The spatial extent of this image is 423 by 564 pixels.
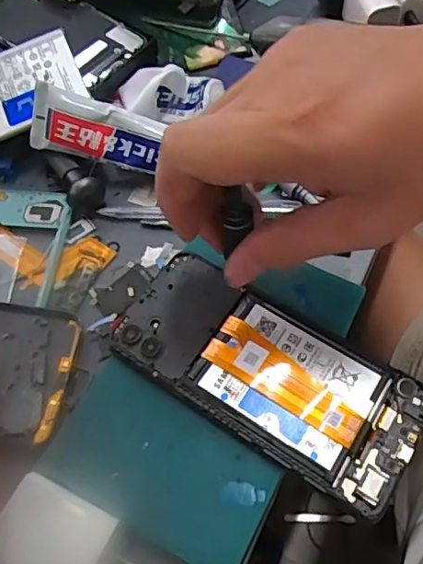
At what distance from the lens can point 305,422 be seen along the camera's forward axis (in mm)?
265

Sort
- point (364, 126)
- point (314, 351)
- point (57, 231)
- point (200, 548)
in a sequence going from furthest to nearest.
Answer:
point (57, 231)
point (314, 351)
point (200, 548)
point (364, 126)

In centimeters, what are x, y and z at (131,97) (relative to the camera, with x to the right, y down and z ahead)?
(-5.9, -13.5, 39.9)

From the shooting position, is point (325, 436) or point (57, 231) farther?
point (57, 231)

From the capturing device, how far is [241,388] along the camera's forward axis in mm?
275

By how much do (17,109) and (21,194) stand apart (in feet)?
0.184

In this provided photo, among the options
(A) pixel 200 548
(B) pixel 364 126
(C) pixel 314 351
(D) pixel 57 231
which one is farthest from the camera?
(D) pixel 57 231

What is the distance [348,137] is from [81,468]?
202mm

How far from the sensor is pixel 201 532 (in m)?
0.255

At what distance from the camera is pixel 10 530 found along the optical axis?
0.257 metres

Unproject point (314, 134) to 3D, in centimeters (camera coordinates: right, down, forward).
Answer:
(3.6, -5.1, 18.6)

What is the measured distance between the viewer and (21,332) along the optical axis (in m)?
0.315

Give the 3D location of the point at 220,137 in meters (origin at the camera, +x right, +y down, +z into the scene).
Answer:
(0.003, -0.052, 0.194)

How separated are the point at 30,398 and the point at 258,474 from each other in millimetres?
126

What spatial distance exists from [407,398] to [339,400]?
0.035 metres

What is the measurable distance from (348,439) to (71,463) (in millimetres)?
137

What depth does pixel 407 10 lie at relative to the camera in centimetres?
40.2

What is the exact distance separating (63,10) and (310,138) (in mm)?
323

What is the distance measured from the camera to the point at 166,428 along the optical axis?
27.8 cm

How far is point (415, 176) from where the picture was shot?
7.74 inches

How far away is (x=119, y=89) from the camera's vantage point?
400 millimetres

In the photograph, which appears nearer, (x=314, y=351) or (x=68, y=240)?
(x=314, y=351)

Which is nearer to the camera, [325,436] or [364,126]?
[364,126]
